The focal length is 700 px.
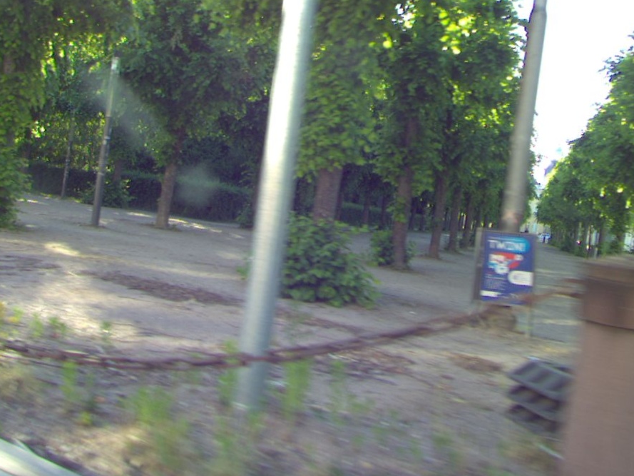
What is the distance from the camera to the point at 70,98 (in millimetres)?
27472

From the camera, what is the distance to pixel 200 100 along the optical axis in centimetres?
1833

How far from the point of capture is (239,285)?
32.9 feet

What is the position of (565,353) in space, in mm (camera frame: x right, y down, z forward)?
(2893, 1286, 8497)

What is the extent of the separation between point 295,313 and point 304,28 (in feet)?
16.7

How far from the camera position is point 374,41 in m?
9.62

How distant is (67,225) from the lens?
52.2 ft

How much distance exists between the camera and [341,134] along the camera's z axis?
394 inches

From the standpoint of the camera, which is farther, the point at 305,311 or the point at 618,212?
the point at 618,212

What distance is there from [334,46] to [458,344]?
4.37 meters

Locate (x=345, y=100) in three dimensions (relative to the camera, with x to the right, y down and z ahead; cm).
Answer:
(39, -184, 973)

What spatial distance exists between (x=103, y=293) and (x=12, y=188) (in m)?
6.41

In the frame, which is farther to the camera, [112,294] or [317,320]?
[317,320]

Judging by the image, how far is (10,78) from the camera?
1236 centimetres

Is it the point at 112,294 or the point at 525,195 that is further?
the point at 525,195

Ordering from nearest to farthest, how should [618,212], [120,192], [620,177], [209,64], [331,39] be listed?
[331,39] < [209,64] < [620,177] < [120,192] < [618,212]

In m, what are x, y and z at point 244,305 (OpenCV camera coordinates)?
(-0.85, 0.75, 8.15)

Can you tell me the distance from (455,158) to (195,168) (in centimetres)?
1668

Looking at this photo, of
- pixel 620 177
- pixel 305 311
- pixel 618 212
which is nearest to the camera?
pixel 305 311

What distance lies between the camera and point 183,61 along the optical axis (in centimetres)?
1884

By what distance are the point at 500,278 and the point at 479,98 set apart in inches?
356

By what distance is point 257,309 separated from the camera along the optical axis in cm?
808

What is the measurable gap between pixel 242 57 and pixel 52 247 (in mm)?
9667
